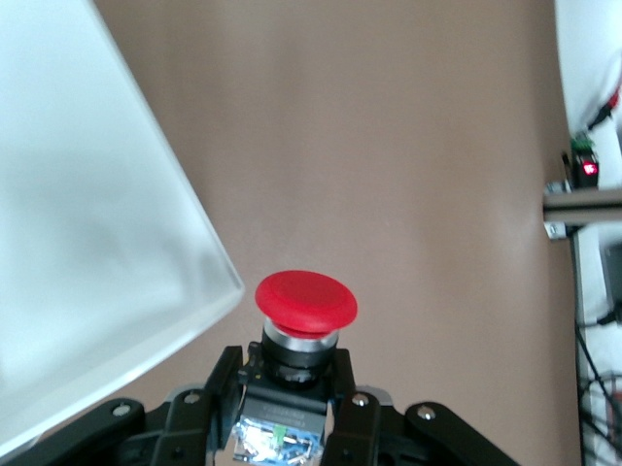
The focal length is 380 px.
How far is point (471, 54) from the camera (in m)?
0.473
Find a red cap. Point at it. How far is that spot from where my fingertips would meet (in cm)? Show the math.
Where the fingertips would meet: pixel (288, 371), depth ≈ 16.4 cm
Red cap: pixel (307, 305), depth ≈ 13.4 cm
Forward = object depth − fingertip depth = 13.4 − 16.4 = -3.0 cm
Right of the fingertips ≈ 0.9 cm
Down from the fingertips ≈ -3.4 cm
Straight-line distance = √(forward² + right² + down²) = √((-3.0)² + 0.9² + (-3.4)²) = 4.6 cm
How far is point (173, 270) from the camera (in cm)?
25.6
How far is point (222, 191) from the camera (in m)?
0.404
